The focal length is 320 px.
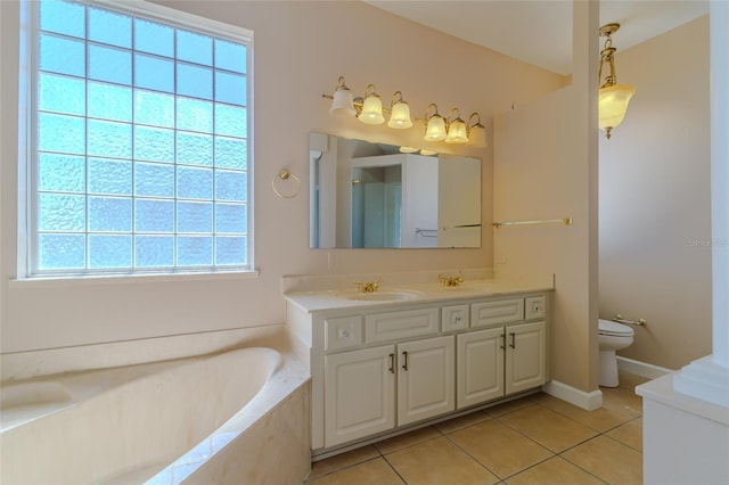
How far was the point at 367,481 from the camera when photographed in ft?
5.06

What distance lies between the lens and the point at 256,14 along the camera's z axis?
200 centimetres

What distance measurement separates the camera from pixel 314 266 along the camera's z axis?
218 centimetres

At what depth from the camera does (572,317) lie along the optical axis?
227cm

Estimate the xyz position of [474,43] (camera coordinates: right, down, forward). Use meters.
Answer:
(0.94, -1.70, 2.78)

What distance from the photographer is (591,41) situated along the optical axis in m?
2.16

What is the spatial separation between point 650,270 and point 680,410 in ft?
7.76

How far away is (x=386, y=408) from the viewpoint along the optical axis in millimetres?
1750

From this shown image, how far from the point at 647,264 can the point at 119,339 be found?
372cm

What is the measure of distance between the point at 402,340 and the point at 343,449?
0.65 m

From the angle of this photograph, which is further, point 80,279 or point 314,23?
point 314,23

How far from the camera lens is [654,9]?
232cm

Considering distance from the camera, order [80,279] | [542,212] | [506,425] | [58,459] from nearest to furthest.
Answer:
[58,459], [80,279], [506,425], [542,212]

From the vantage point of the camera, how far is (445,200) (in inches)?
105

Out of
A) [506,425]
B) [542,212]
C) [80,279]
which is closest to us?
[80,279]

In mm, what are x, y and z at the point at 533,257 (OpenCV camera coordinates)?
(1327, 121, 2547)

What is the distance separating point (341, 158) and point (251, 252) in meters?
0.87

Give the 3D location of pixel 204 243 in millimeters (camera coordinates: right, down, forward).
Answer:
(-984, 4, 1995)

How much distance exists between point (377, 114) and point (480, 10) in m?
1.17

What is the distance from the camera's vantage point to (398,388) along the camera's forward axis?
1781 millimetres

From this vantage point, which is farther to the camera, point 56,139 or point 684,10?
point 684,10

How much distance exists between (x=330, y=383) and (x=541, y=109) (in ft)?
7.98

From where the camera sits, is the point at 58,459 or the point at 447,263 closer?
the point at 58,459
